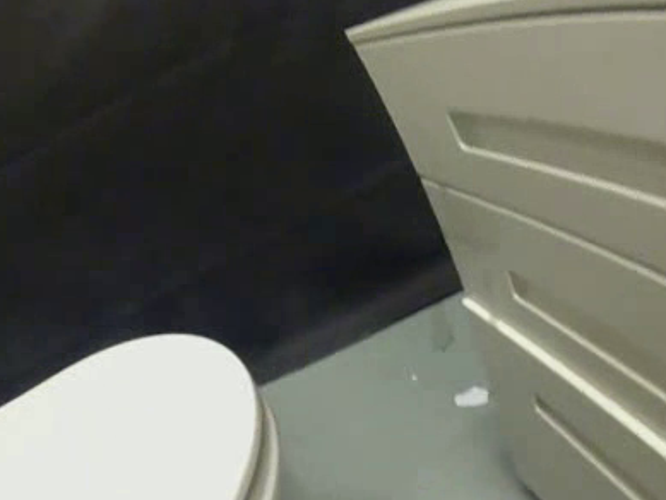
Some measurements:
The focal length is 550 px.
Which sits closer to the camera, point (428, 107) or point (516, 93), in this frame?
point (516, 93)

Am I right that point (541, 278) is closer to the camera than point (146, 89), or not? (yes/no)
Yes

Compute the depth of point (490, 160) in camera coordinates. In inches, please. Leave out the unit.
12.2

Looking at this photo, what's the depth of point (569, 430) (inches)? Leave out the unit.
14.3

